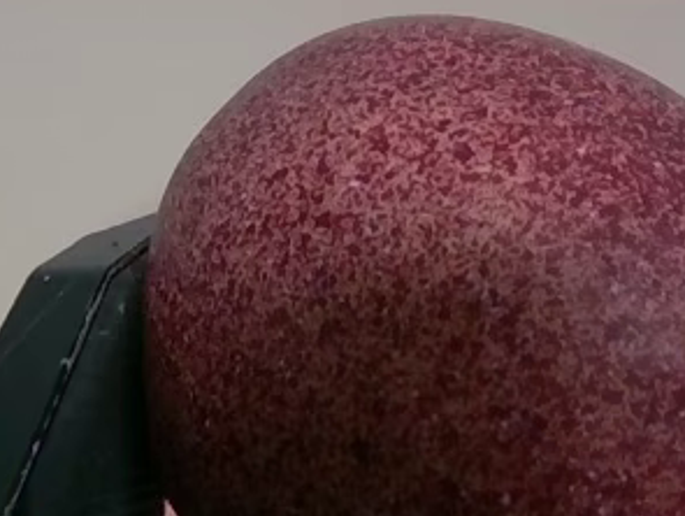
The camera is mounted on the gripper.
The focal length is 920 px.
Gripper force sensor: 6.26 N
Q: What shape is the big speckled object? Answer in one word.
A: Round
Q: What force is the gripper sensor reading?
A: The gripper force sensor reads 6.26 N.
Q: How far does the speckled red fruit at <495, 352> lie from the point of view of this shot (millimetres)?
A: 64
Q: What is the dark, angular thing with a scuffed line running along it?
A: It looks like part of the gripper.
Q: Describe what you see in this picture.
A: A large, rounded, speckled red and pink object fills most of the view, with a dark gripper part beside it on the left and a plain grey background behind.
